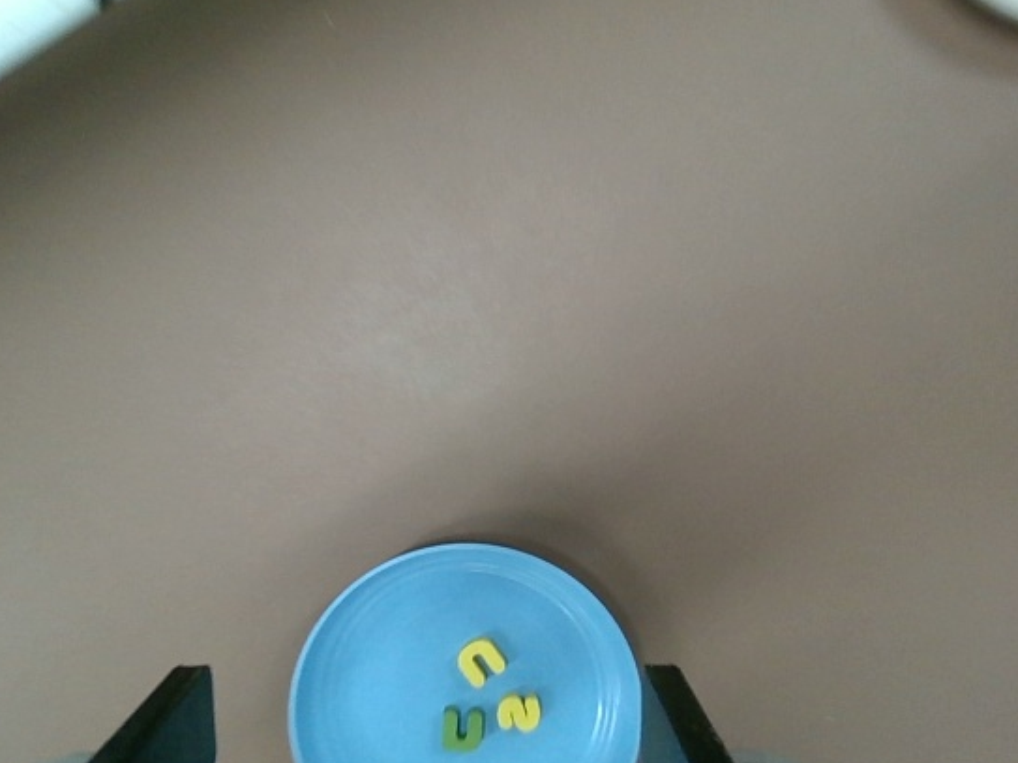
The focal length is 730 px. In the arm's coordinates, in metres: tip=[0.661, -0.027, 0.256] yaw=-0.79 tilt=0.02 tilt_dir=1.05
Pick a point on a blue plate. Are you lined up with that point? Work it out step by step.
Blue plate: pixel (338, 698)
Going straight down, the gripper lands at: (462, 484)
Error right in the picture: about -0.075 m
Error up in the picture: about -0.121 m
Picture right, in the arm's axes = (cos(yaw), sin(yaw)) = (cos(-0.79), sin(-0.79)) = (0.704, -0.710)
Picture up, in the arm's axes = (-sin(yaw), cos(yaw)) = (0.710, 0.704)
Move = error right * picture right + error up * picture up = -0.075 * (0.704, -0.710) + (-0.121) * (0.710, 0.704) = (-0.139, -0.032) m
Goal = tip + move = (0.661, -0.027) + (-0.139, -0.032) = (0.522, -0.059) m
Length of the move = sqrt((-0.139)^2 + (-0.032)^2) = 0.143 m
Lined up (within 0.02 m)? 0.143 >= 0.02, so no
